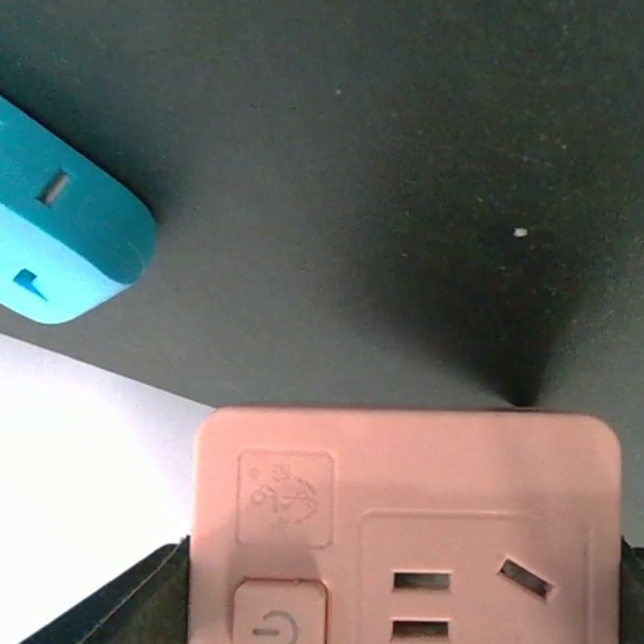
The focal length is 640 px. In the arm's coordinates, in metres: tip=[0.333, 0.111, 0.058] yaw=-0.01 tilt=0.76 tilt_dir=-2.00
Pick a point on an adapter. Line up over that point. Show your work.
Adapter: at (405, 571)
Going straight down, the gripper lands at: (402, 570)
Offset right in the picture ≈ 0.001 m
Offset up in the picture ≈ 0.010 m
Picture right, in the arm's axes = (cos(yaw), sin(yaw)) = (cos(-0.01), sin(-0.01)) = (1.000, -0.010)
Picture up, in the arm's axes = (-sin(yaw), cos(yaw)) = (0.010, 1.000)
Move = offset right × picture right + offset up × picture up = 0.001 × (1.000, -0.010) + 0.010 × (0.010, 1.000) = (0.001, 0.010) m
New position = tip + move = (0.333, 0.111) + (0.001, 0.010) = (0.334, 0.121) m
Distance to move = √(0.001² + 0.010²) = 0.010 m
Already lined up (within 0.02 m)? 0.010 < 0.02, so yes
